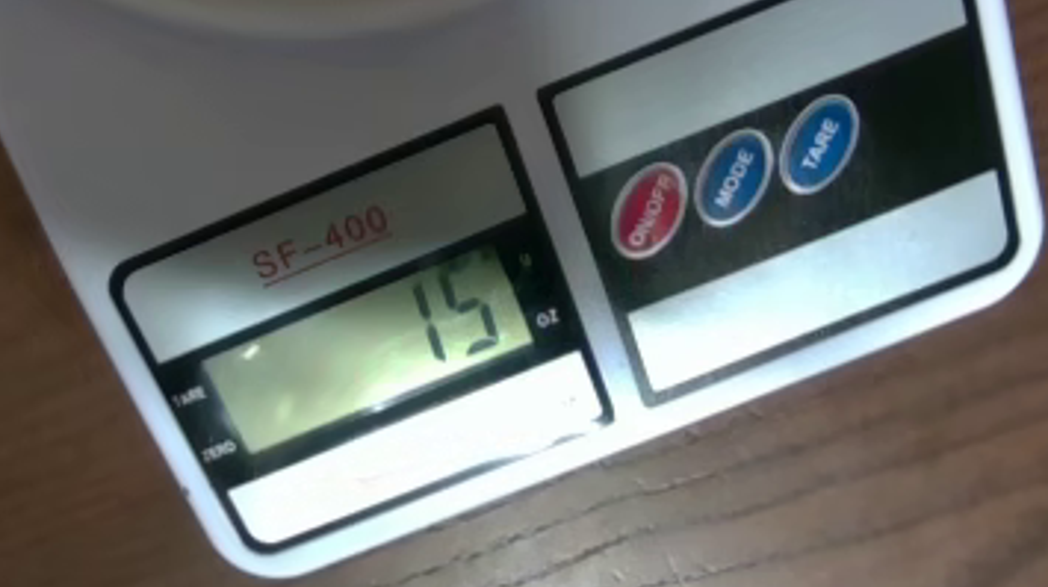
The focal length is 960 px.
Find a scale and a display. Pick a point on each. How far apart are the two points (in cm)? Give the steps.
Scale: at (479, 213), depth: about 15.2 cm
Display: at (438, 322), depth: about 15.7 cm
Offset in the image plane: about 1.8 cm
Depth offset = 15.7 - 15.2 = 0.5 cm
Straight-line distance = sqrt(offset in the image plane^2 + depth offset^2) = sqrt(1.8^2 + 0.5^2) = 1.9 cm
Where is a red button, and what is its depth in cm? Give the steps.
Position in the image: (647, 207)
Edge pixels: (650, 166), (650, 255)
Size in pixels = 255 - 166 = 89 px
Actual size: about 1.4 cm
Depth = focal length * actual size / size in pixels = 960 * 1.4 / 89 = 15.1 cm
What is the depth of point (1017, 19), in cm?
16.6
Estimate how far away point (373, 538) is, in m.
0.169
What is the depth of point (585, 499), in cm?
18.4
